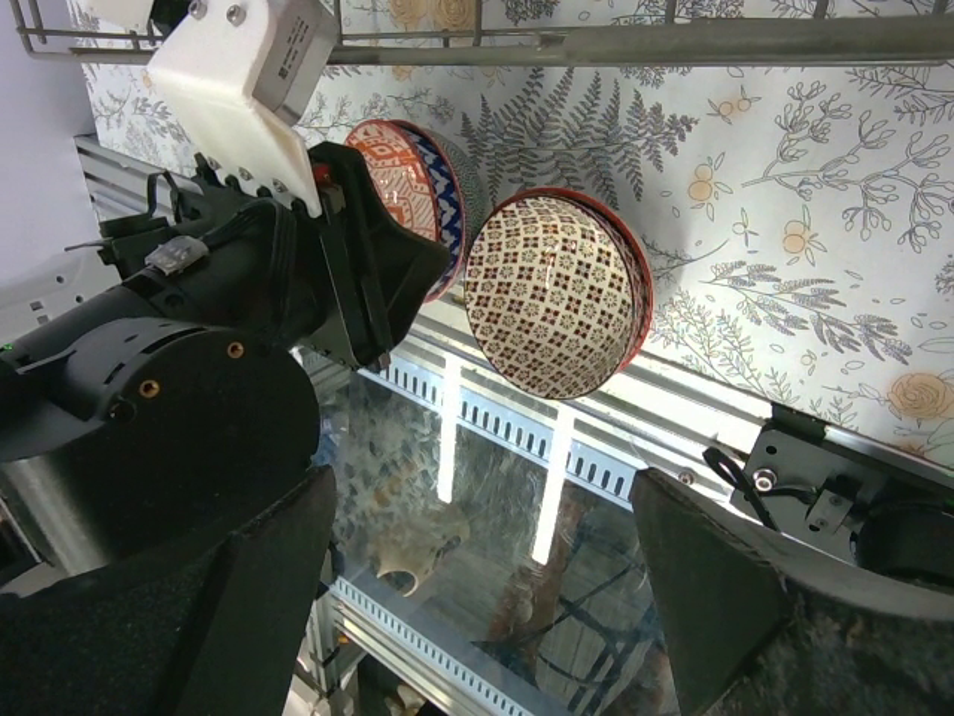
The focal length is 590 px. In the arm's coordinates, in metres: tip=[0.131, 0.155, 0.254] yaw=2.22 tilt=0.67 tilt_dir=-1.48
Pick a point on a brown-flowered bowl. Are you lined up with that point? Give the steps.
Brown-flowered bowl: pixel (547, 287)
Spot straight below the gripper: (730, 212)
Gap right in the picture ≈ -0.070 m
Gap up in the picture ≈ -0.035 m
Picture right, in the arm's axes = (cos(yaw), sin(yaw)) = (cos(2.22), sin(2.22)) = (-0.605, 0.797)
Picture up, in the arm's axes = (-sin(yaw), cos(yaw)) = (-0.797, -0.605)
Move = gap right * picture right + gap up * picture up = -0.070 * (-0.605, 0.797) + (-0.035) * (-0.797, -0.605) = (0.070, -0.035) m
New position = tip + move = (0.131, 0.155) + (0.070, -0.035) = (0.201, 0.120) m
Length of the move = sqrt(0.070^2 + (-0.035)^2) = 0.078 m
Lined up (within 0.02 m)? 0.078 >= 0.02, so no
